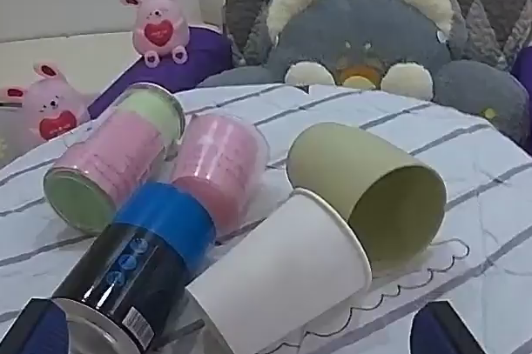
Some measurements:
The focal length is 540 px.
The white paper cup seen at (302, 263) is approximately 59 millimetres in width.
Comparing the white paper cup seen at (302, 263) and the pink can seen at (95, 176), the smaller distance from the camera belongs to the white paper cup.
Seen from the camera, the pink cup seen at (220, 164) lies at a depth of 377 millimetres.
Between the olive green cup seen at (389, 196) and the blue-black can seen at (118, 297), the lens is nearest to the blue-black can.
